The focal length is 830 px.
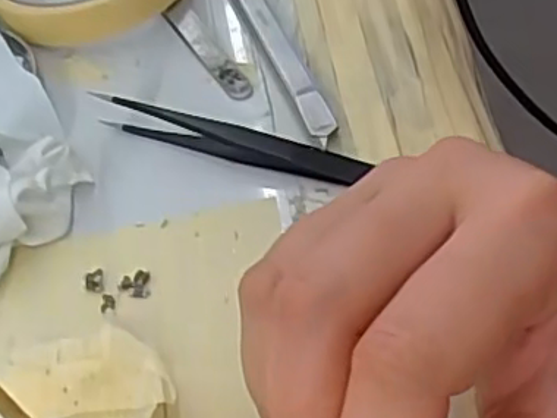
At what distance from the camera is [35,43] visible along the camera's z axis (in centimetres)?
34.9

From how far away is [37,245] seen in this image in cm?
28.4

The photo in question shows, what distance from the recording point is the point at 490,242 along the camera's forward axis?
0.15 m

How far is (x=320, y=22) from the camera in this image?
0.33 metres

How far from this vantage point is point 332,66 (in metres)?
0.32

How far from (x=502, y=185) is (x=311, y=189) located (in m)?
0.13

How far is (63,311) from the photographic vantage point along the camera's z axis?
26.6 centimetres

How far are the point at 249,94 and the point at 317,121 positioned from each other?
0.03 metres

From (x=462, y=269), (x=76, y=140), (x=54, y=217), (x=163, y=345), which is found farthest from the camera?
(x=76, y=140)

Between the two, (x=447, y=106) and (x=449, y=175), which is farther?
(x=447, y=106)

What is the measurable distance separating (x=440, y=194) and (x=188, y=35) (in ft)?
0.68

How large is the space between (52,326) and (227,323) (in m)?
0.06

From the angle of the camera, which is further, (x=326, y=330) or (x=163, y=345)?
(x=163, y=345)

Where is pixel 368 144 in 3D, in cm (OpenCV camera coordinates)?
(3.2, -2.3, 29.3)

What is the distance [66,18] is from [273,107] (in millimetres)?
91

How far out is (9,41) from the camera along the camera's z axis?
34.3 centimetres

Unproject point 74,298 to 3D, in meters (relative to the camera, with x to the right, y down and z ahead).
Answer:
(-0.065, 0.029, 0.269)

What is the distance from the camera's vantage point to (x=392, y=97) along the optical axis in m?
0.31

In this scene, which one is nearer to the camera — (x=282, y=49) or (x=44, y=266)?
(x=44, y=266)

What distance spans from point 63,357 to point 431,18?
0.661 feet

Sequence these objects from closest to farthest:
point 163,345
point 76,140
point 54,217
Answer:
point 163,345 → point 54,217 → point 76,140

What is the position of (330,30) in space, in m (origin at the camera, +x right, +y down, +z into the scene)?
(0.021, -0.070, 0.330)

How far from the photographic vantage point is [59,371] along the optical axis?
21.4 cm
